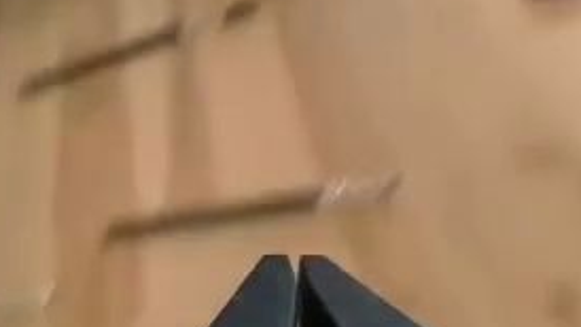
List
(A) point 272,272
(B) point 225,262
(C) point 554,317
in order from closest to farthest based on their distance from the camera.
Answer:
1. (A) point 272,272
2. (C) point 554,317
3. (B) point 225,262

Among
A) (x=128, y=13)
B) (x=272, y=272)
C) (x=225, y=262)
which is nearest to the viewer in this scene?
(x=272, y=272)

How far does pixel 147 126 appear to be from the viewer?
1.244ft

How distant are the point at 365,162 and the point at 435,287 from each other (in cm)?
7.6

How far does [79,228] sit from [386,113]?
16.8cm

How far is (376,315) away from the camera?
83mm

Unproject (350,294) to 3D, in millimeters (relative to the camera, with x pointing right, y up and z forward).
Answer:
(8, -17, 90)

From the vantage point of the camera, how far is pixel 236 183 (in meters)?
0.35

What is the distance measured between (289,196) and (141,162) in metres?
0.08

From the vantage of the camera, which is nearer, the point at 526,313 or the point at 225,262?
the point at 526,313

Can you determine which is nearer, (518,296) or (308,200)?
(518,296)

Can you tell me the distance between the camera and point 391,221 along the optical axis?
32.2cm

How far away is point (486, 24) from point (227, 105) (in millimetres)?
155

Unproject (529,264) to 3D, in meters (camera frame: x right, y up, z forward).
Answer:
(0.100, -0.043, 0.300)

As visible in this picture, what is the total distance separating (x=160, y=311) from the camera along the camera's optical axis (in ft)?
0.99

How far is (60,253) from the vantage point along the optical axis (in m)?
0.33

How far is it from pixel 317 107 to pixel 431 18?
0.315 feet

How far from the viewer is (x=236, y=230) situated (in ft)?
1.07

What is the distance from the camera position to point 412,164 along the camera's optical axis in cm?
34.2

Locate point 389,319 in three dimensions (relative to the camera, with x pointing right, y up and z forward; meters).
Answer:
(0.011, -0.018, 0.082)

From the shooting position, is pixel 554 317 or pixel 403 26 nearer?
pixel 554 317

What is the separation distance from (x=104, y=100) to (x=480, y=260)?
226 millimetres

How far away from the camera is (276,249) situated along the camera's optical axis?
318 mm
